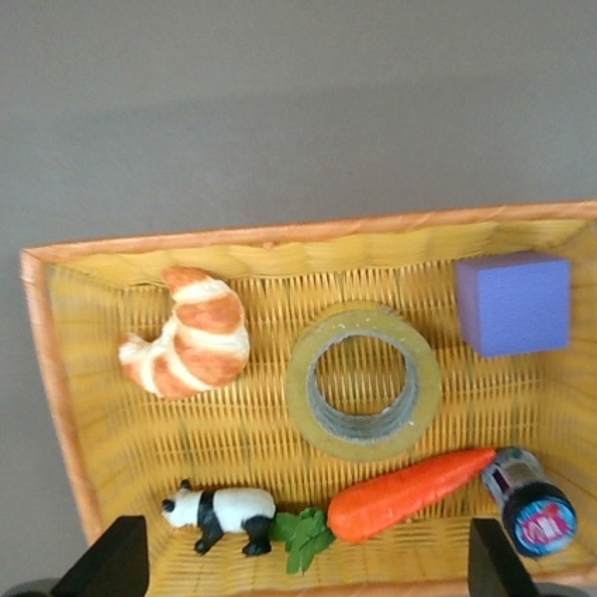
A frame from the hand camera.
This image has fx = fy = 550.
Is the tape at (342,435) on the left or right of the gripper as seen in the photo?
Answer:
right
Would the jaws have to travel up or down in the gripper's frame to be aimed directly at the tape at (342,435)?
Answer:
down
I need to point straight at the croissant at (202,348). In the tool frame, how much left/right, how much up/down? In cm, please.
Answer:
8.7 cm left / 4.0 cm up
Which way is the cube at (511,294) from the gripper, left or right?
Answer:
right
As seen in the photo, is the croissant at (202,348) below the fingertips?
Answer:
no
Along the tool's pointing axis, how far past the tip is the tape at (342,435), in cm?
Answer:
~23.6 cm
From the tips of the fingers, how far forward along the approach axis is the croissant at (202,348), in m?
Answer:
~0.219 m
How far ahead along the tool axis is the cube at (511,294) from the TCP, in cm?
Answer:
~20.4 cm
